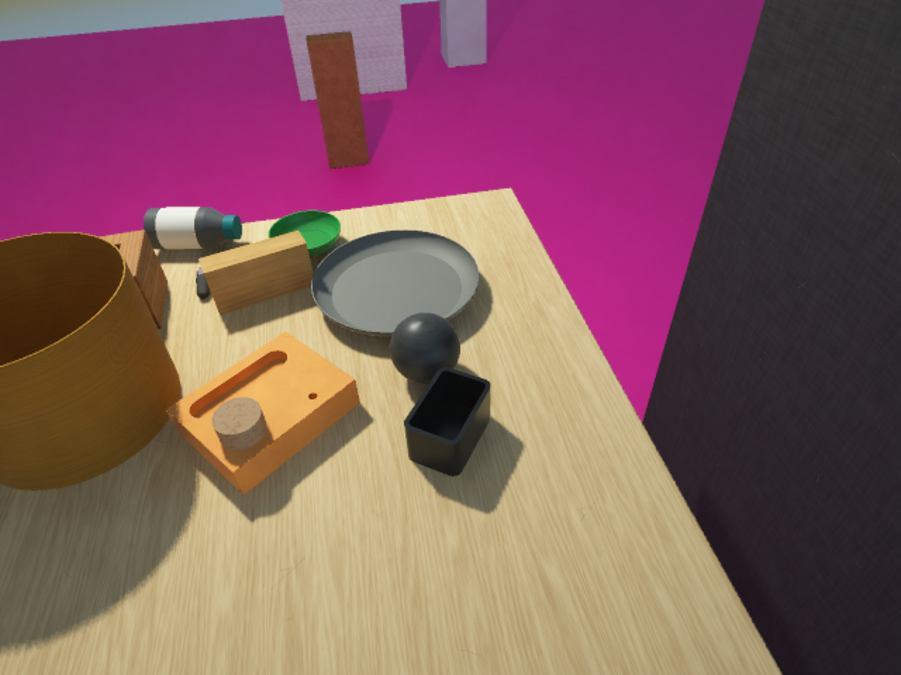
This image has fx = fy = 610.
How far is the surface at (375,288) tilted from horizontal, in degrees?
0
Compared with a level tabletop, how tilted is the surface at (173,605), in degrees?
0
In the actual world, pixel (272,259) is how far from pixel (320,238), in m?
0.12
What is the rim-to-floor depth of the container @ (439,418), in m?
0.04
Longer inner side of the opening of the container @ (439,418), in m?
0.07
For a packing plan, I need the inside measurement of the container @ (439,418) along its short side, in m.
0.04
